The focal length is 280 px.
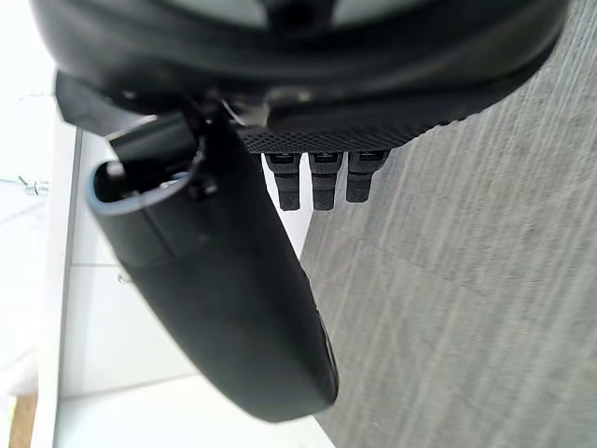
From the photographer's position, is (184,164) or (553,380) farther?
(553,380)

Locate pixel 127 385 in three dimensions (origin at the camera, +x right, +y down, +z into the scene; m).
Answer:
(-0.538, 0.479, 0.858)

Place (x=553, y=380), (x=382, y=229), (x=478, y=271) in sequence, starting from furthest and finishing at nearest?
(x=382, y=229) → (x=478, y=271) → (x=553, y=380)

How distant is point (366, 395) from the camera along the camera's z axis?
781 mm

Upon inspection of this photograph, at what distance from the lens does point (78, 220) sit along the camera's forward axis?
66.0 centimetres

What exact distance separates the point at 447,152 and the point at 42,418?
1.205 metres

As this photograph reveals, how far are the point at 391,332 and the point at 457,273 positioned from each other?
0.237 metres

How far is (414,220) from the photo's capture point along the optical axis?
71.8 cm

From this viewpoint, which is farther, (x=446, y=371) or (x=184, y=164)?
(x=446, y=371)

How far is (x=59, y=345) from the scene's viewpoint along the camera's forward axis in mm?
709

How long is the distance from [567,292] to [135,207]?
0.649 metres

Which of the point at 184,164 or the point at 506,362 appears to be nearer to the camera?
the point at 184,164

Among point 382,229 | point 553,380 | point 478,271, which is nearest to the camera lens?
point 553,380

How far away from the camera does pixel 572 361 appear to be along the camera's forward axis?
0.455 m

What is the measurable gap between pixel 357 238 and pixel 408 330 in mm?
292

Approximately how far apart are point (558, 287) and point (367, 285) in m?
0.424

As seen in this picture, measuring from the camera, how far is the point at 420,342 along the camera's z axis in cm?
67.5

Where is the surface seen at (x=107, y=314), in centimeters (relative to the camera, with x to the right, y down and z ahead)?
(-53.0, 23.0, 76.2)

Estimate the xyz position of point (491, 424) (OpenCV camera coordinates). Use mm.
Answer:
(364, 377, 538)

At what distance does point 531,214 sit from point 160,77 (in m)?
0.657

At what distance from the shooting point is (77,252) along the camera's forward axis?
2.226ft

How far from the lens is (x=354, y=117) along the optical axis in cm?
5.7

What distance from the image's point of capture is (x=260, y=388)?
0.208ft
